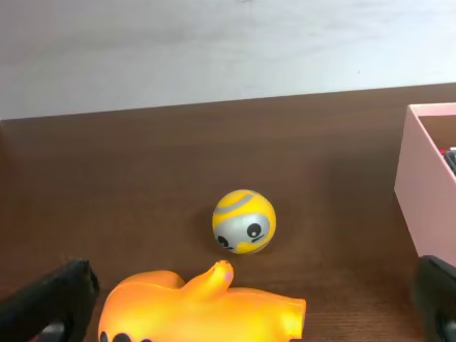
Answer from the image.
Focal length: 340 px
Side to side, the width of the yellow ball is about 0.057 m.
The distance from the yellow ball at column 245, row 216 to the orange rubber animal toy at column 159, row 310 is 0.110 m.
